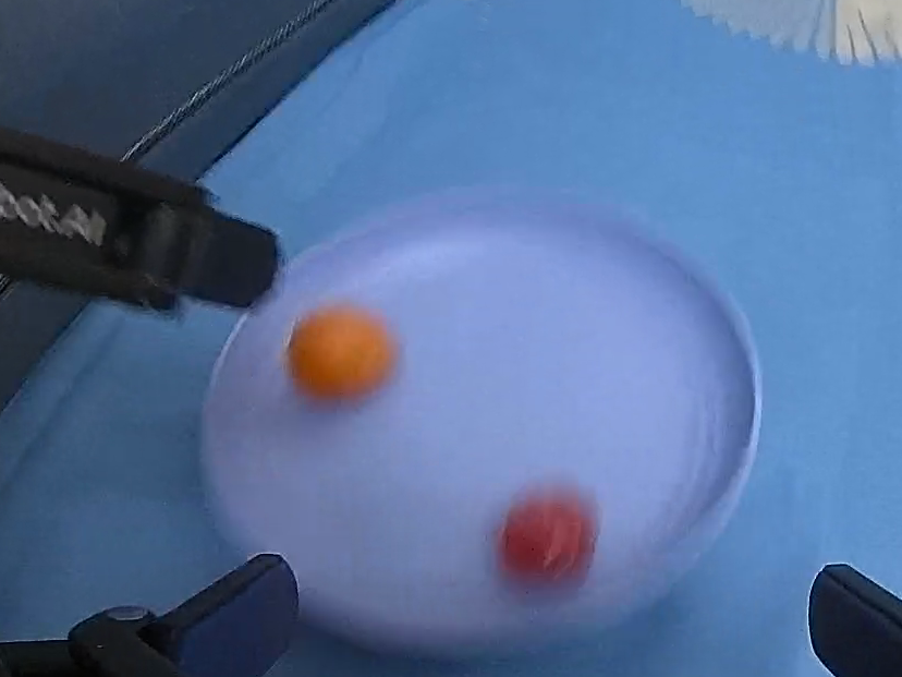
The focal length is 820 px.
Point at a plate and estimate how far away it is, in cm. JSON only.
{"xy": [563, 351], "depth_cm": 31.0}
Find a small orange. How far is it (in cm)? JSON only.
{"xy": [340, 347], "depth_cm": 28.2}
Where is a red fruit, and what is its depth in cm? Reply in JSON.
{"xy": [546, 533], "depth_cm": 24.2}
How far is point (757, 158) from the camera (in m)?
0.394
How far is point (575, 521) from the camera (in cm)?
24.4
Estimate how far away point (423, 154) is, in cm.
40.5
